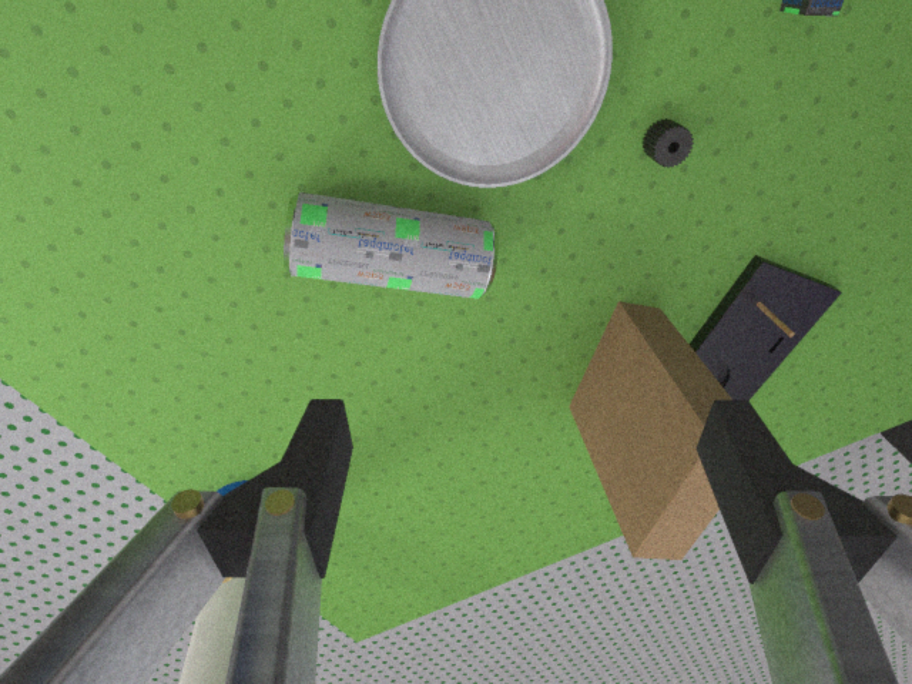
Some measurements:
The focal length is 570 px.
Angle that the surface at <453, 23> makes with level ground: 0°
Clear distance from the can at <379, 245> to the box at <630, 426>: 12 centimeters
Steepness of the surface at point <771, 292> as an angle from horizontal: 0°
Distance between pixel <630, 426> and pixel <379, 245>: 22 centimeters
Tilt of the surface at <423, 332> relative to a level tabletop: 0°
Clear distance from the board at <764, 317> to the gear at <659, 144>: 12 centimeters
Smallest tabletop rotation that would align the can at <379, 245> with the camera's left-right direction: 12°
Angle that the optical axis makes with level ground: 54°
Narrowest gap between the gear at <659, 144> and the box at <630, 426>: 11 centimeters
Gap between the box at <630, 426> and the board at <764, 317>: 4 centimeters
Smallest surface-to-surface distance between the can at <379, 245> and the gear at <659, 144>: 11 centimeters
